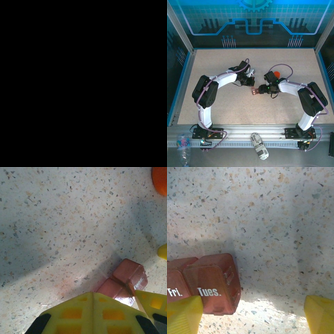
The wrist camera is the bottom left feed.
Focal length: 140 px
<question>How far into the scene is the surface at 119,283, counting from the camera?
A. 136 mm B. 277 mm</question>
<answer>A</answer>
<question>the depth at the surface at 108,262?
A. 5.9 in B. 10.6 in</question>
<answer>A</answer>
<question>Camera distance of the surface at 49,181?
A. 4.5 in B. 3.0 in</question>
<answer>A</answer>
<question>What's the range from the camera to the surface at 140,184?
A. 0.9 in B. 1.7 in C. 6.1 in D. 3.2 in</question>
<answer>C</answer>
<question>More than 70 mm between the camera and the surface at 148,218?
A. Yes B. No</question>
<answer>A</answer>
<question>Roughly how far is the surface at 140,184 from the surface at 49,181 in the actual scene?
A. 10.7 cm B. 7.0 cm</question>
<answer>A</answer>
